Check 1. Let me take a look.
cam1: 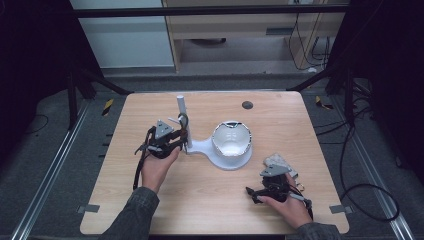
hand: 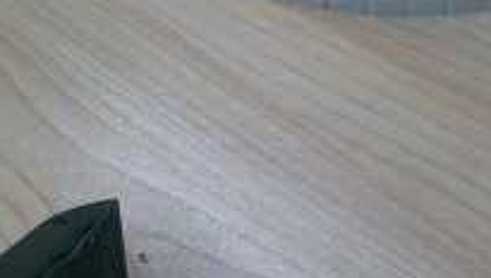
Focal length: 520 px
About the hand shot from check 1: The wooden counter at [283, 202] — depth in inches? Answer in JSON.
{"result_in": 4.2}

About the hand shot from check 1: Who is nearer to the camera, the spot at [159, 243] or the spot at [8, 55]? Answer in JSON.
{"result": "spot at [159, 243]"}

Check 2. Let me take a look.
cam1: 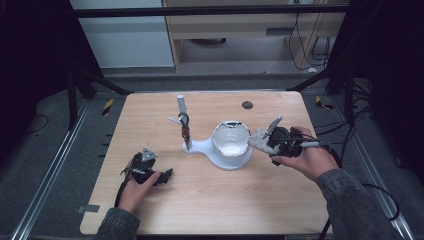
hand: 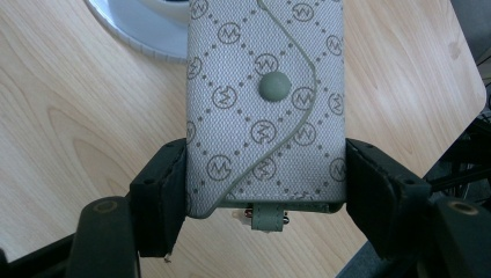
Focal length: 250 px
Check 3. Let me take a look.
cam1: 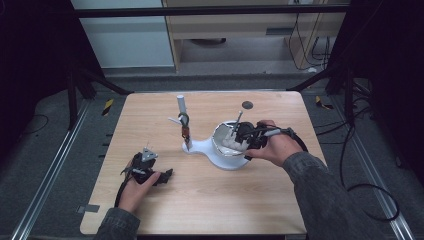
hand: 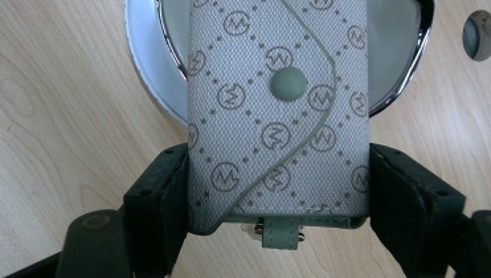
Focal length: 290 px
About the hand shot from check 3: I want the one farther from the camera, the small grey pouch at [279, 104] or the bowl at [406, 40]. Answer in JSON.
{"result": "bowl"}

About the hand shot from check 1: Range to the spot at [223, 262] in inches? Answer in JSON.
{"result_in": 4.0}

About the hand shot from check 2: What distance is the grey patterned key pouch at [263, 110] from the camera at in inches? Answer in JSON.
{"result_in": 3.3}

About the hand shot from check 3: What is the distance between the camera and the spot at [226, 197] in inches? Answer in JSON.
{"result_in": 3.3}

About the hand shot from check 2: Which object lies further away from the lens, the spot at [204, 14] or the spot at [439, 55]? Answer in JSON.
{"result": "spot at [439, 55]"}

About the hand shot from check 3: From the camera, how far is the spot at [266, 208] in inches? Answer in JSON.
{"result_in": 3.2}

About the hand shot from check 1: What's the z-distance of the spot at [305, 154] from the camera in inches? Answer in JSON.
{"result_in": 4.5}

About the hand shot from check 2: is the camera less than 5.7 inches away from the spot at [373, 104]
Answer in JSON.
{"result": false}

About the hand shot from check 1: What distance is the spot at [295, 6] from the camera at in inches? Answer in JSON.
{"result_in": 5.5}

